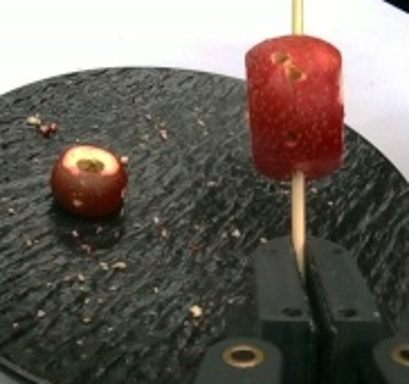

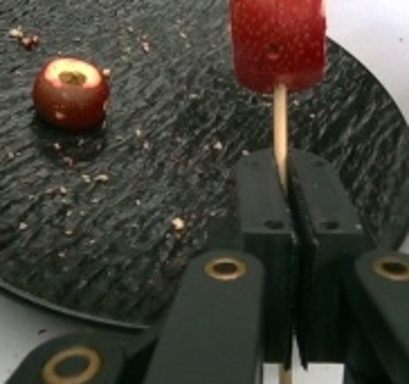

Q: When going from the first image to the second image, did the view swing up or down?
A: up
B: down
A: B: down
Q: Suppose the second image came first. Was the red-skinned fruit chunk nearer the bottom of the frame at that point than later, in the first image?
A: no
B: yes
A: A: no
